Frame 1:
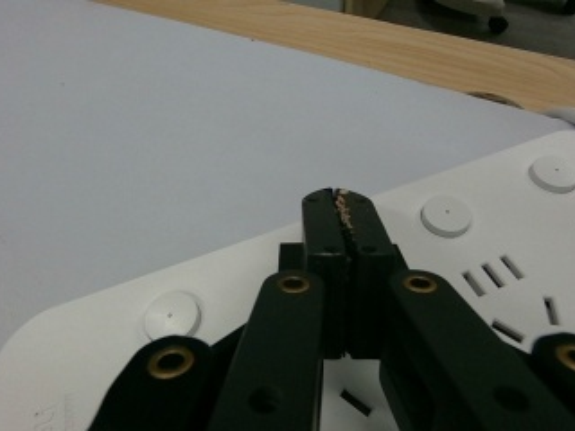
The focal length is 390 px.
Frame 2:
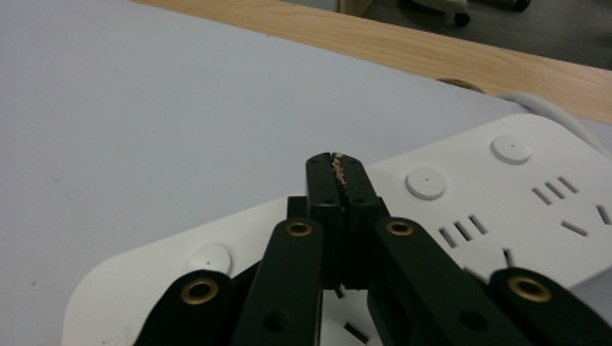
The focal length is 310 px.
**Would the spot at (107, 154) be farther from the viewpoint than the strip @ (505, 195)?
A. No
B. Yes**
B.

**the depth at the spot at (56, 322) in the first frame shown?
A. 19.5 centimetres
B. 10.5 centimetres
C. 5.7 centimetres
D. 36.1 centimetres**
B.

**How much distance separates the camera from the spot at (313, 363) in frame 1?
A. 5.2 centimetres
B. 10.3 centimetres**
A.

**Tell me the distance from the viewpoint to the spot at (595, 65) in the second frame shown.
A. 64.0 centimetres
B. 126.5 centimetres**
B.

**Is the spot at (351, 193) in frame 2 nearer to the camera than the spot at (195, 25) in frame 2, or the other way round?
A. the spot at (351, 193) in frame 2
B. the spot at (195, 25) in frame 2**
A.

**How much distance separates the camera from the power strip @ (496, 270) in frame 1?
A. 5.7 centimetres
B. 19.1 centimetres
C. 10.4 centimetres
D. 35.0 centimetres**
C.

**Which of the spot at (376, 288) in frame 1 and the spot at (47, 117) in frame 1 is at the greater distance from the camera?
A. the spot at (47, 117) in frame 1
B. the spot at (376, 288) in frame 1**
A.

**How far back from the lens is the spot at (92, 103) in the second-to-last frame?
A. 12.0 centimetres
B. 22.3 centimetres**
B.

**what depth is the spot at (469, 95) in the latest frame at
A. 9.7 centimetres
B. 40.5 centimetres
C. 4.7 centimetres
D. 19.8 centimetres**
D.

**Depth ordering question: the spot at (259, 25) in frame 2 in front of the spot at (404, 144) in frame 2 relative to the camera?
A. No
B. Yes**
A.

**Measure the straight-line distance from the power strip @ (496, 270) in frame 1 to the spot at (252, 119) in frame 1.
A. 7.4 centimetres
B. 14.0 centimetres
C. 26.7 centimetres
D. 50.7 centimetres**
B.

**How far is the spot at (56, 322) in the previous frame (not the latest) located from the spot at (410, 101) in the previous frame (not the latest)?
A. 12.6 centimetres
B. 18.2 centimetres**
B.

